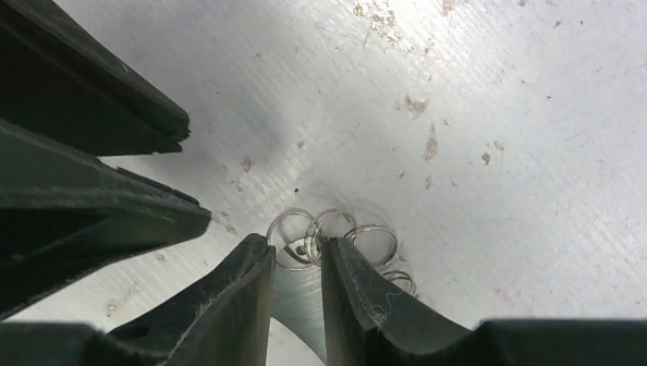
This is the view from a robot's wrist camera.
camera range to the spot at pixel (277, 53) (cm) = 17.6
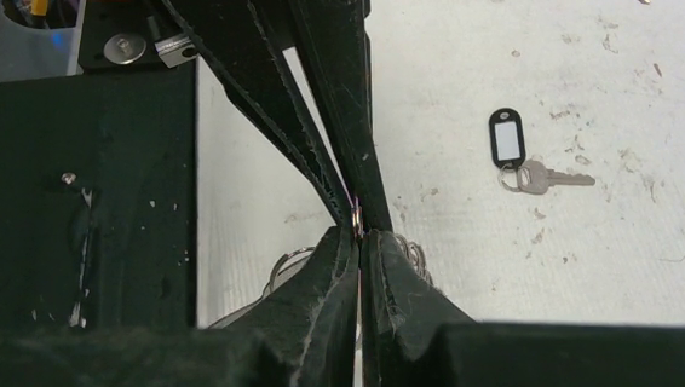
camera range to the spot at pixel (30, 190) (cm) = 34.2
